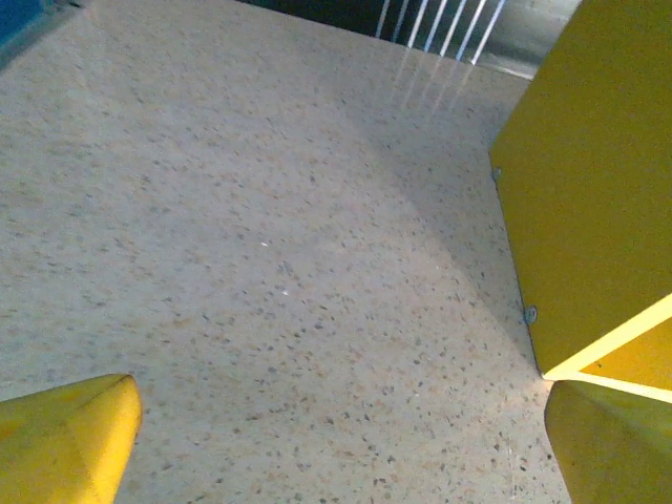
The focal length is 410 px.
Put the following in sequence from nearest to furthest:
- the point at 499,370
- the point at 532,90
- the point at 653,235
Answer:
the point at 653,235
the point at 499,370
the point at 532,90

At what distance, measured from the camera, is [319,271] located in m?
0.23

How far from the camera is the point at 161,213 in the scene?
0.756 ft

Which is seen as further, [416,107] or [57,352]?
[416,107]

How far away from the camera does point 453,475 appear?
17.7cm

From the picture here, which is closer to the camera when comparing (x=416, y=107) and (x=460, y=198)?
(x=460, y=198)

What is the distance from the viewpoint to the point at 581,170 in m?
0.22

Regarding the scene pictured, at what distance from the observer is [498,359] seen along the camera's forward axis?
21.9 cm

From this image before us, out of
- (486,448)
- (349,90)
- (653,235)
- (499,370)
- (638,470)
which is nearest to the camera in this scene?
(638,470)

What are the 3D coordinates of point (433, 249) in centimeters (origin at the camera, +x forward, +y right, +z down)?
(25.9, 6.1, -0.1)

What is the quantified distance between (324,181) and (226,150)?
69 millimetres

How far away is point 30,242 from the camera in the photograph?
20.3cm

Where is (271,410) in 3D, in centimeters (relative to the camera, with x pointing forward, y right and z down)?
(17.8, -2.8, 6.9)

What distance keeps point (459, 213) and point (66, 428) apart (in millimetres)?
260

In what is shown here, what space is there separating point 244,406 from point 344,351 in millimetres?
54

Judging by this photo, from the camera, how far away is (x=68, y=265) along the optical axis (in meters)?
0.20

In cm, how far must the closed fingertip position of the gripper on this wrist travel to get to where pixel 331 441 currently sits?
9.5

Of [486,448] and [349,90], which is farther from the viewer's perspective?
[349,90]

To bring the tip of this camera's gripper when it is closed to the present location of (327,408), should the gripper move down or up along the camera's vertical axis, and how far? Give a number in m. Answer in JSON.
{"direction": "down", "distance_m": 0.037}

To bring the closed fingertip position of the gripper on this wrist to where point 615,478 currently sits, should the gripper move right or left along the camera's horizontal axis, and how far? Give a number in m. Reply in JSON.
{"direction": "right", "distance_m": 0.048}

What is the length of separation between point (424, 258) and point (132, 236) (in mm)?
167

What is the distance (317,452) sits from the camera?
17.1cm

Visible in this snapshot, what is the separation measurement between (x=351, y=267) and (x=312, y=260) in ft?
0.07

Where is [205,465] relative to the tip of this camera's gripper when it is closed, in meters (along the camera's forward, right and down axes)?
(0.067, -0.053, 0.050)

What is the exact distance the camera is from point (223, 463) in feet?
0.53

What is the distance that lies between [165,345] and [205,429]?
0.140 feet

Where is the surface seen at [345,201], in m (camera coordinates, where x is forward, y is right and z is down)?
(0.269, 0.007, -0.033)
